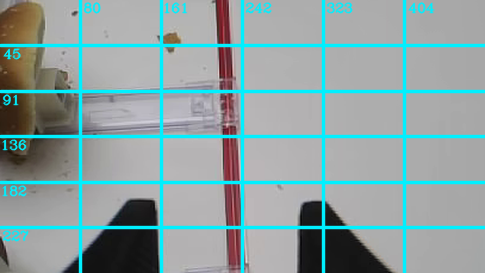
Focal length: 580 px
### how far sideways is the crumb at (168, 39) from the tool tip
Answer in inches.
Left 1.7 inches

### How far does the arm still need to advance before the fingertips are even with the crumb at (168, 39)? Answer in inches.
12.4 inches

